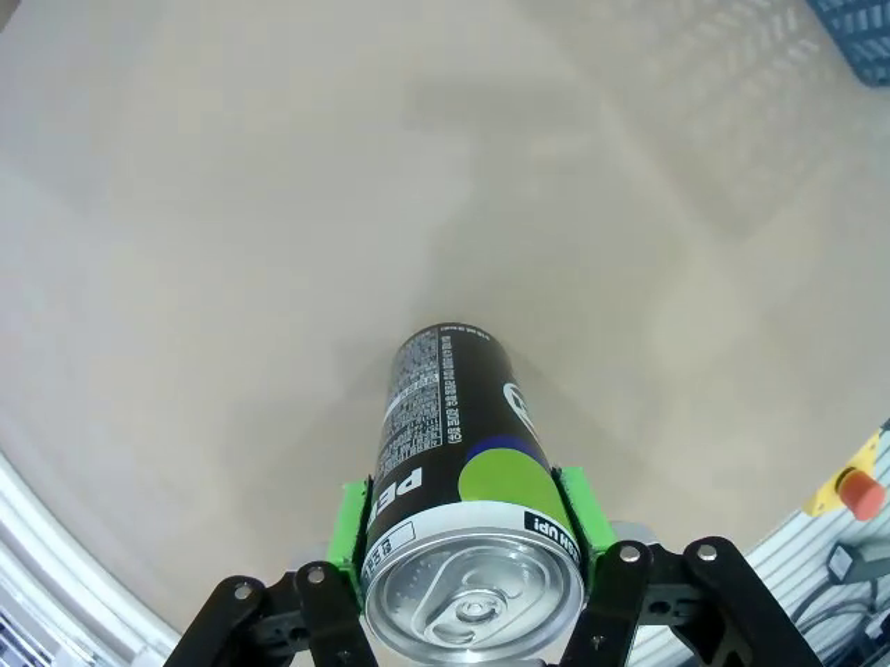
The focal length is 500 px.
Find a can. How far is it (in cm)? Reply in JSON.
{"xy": [470, 575], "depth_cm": 10.3}
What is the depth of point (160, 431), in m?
0.257
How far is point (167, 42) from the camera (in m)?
0.190
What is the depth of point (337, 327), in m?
0.236
